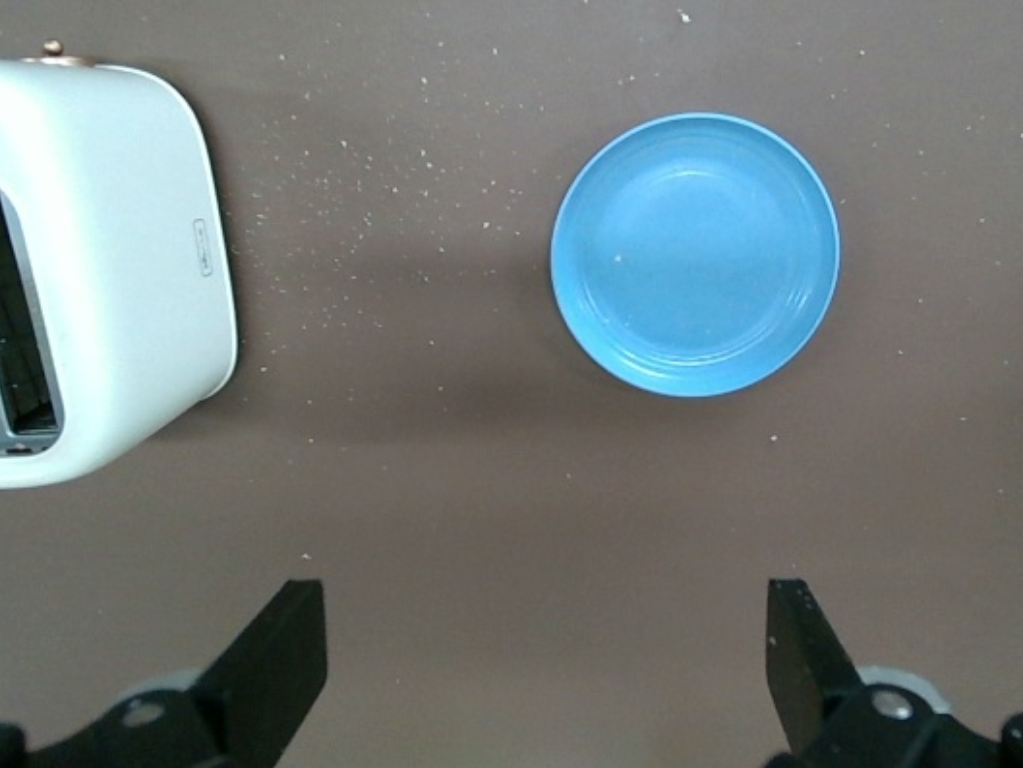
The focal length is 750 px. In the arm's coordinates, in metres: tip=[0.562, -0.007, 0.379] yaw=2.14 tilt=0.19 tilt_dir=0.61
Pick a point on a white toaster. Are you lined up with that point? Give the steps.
White toaster: at (101, 308)
Spot straight below the gripper: (577, 252)
Offset right in the picture ≈ -0.245 m
Offset up in the picture ≈ 0.003 m
Picture right, in the arm's axes = (cos(yaw), sin(yaw)) = (cos(2.14), sin(2.14)) = (-0.539, 0.842)
Picture up, in the arm's axes = (-sin(yaw), cos(yaw)) = (-0.842, -0.539)
Move = offset right × picture right + offset up × picture up = -0.245 × (-0.539, 0.842) + 0.003 × (-0.842, -0.539) = (0.130, -0.208) m
Goal = tip + move = (0.562, -0.007) + (0.130, -0.208) = (0.692, -0.215) m
Length of the move = √(0.130² + (-0.208)²) = 0.245 m
Lined up (within 0.02 m)? 0.245 ≥ 0.02, so no
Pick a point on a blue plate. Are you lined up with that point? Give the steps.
Blue plate: at (695, 244)
Spot straight below the gripper: (577, 252)
Offset right in the picture ≈ 0.083 m
Offset up in the picture ≈ 0.003 m
Picture right, in the arm's axes = (cos(yaw), sin(yaw)) = (cos(2.14), sin(2.14)) = (-0.539, 0.842)
Picture up, in the arm's axes = (-sin(yaw), cos(yaw)) = (-0.842, -0.539)
Move = offset right × picture right + offset up × picture up = 0.083 × (-0.539, 0.842) + 0.003 × (-0.842, -0.539) = (-0.047, 0.068) m
Goal = tip + move = (0.562, -0.007) + (-0.047, 0.068) = (0.515, 0.061) m
Length of the move = √((-0.047)² + 0.068²) = 0.083 m
Lined up (within 0.02 m)? 0.083 ≥ 0.02, so no
